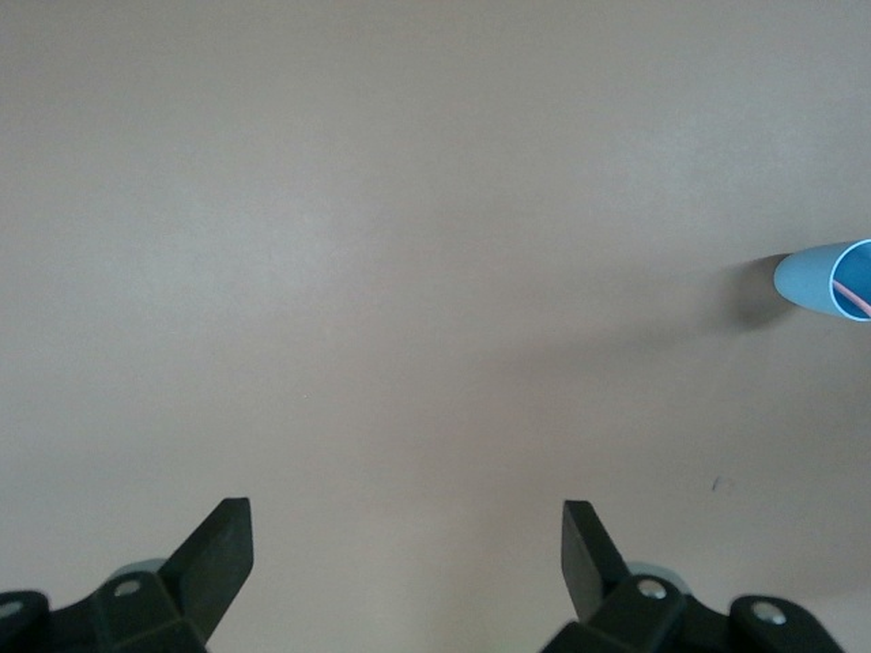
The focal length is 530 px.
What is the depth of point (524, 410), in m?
0.607
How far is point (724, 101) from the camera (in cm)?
56.5
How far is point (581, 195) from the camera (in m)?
0.576
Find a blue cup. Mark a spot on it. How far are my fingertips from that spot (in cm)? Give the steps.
Where the fingertips would meet: at (406, 531), depth ≈ 16.4 cm
Blue cup: at (809, 278), depth ≈ 52.8 cm
Forward = object depth − fingertip depth = 52.8 − 16.4 = 36.4 cm
Right of the fingertips ≈ 38.4 cm
Down from the fingertips ≈ -11.7 cm
Total distance = √(forward² + right² + down²) = √(36.4² + 38.4² + (-11.7)²) = 54.2 cm
